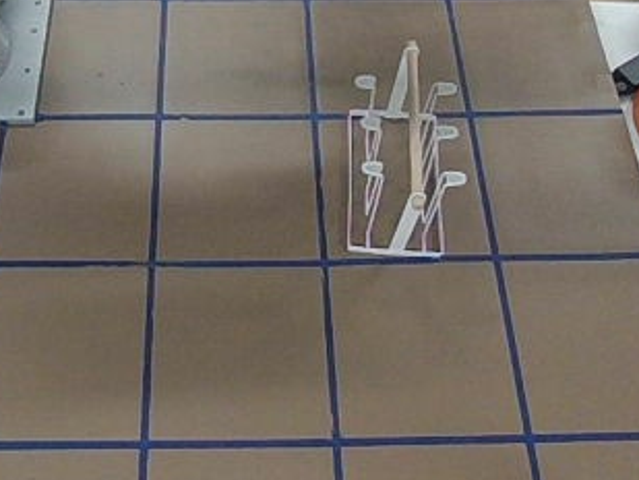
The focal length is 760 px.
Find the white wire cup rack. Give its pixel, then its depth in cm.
(393, 176), 111.9 cm
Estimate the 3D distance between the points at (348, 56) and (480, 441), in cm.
60.0
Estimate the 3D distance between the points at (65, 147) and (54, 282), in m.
0.212
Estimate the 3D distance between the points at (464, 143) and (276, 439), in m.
0.513
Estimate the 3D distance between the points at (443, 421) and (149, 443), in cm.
36.7
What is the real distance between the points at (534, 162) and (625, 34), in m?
0.396
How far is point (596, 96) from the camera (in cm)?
119.0
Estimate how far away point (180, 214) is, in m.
1.098
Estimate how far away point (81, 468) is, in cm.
93.1
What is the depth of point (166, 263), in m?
1.061
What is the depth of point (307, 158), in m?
1.143
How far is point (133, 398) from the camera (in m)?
0.972
